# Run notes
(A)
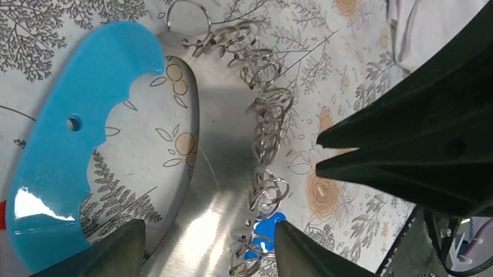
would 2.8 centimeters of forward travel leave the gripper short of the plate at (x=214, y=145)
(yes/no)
Yes.
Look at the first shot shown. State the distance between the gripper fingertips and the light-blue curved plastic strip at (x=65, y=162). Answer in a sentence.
The straight-line distance between the gripper tips and the light-blue curved plastic strip at (x=65, y=162) is 6.4 centimeters.
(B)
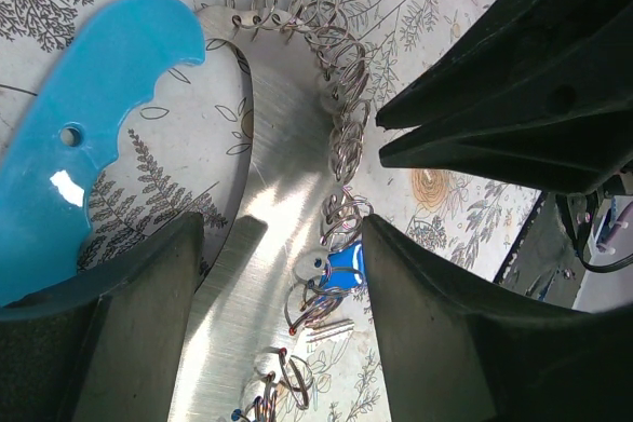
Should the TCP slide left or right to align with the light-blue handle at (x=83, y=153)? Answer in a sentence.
With the gripper as reference, the light-blue handle at (x=83, y=153) sits to the left.
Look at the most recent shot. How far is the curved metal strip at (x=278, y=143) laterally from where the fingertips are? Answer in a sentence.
I need to move sideways to line up with the curved metal strip at (x=278, y=143), and the move is 0.1 centimeters left.
